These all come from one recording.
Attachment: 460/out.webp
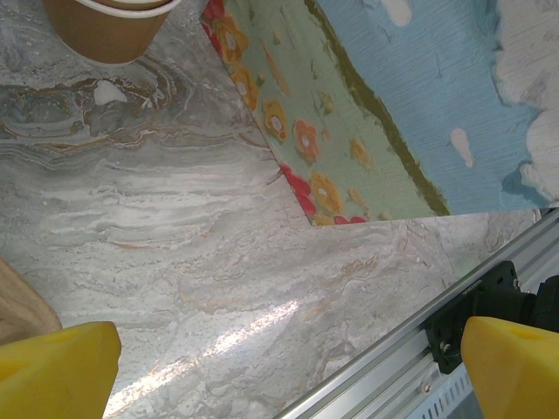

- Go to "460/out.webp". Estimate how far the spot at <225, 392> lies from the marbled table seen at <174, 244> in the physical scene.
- 12.7 centimetres.
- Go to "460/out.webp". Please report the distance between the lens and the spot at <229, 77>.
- 30.0 centimetres.
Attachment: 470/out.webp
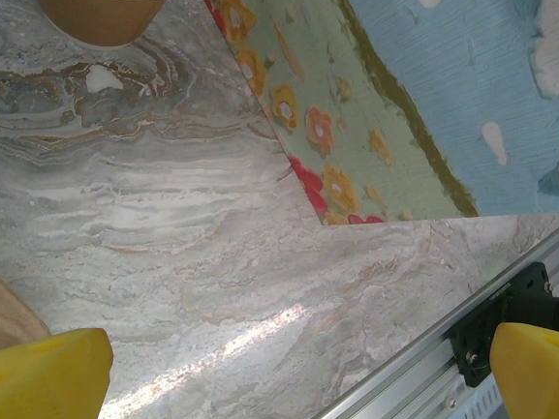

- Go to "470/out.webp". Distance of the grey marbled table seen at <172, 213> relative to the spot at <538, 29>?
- 22.7 centimetres.
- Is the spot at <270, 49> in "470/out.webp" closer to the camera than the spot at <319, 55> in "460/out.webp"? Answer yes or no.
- No.
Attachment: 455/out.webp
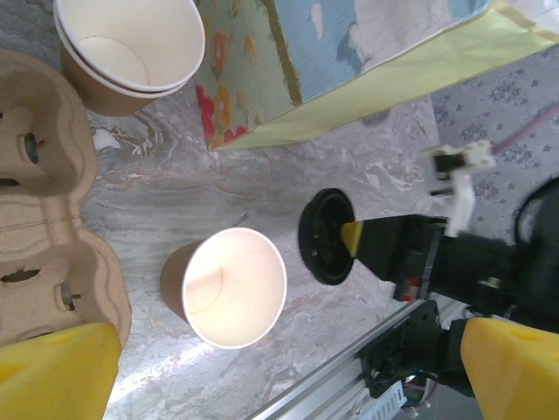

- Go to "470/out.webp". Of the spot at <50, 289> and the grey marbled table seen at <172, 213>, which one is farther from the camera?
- The grey marbled table seen at <172, 213>.
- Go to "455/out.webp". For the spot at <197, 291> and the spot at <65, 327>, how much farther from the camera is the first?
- 7.6 centimetres.
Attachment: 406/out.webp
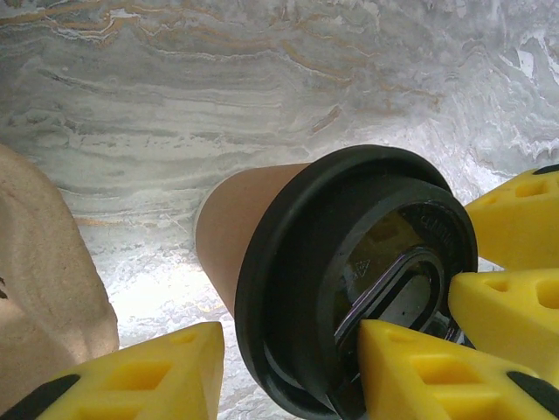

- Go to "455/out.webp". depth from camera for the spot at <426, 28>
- 16.0 centimetres.
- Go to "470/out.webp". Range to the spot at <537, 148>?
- 15.9 centimetres.
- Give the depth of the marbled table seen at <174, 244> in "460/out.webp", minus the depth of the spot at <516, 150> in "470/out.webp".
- 9.7 centimetres.
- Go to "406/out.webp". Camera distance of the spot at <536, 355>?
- 8.3 centimetres.
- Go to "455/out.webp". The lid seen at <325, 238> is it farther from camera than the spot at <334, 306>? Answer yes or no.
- No.
